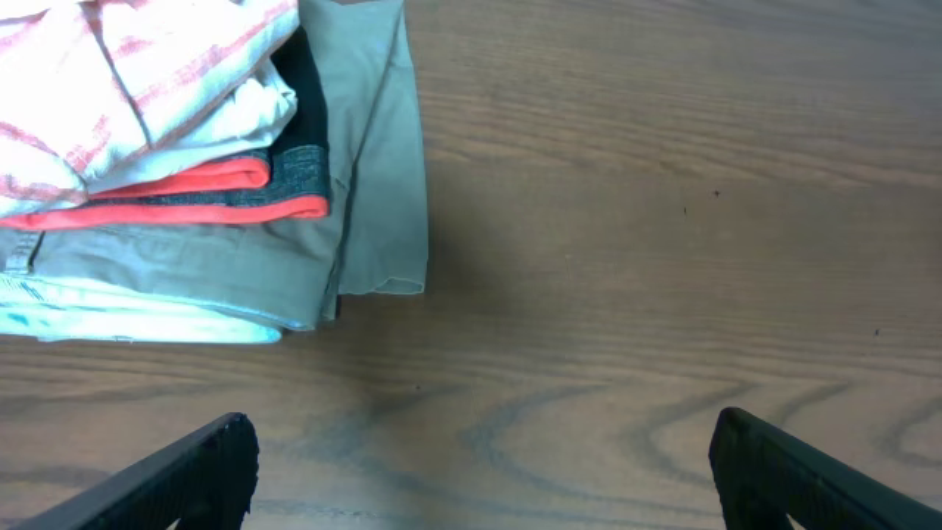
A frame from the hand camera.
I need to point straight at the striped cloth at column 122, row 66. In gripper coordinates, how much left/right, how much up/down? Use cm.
15.1 to the left / 6.0 up

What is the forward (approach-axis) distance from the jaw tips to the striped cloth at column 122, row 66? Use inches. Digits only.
5.9

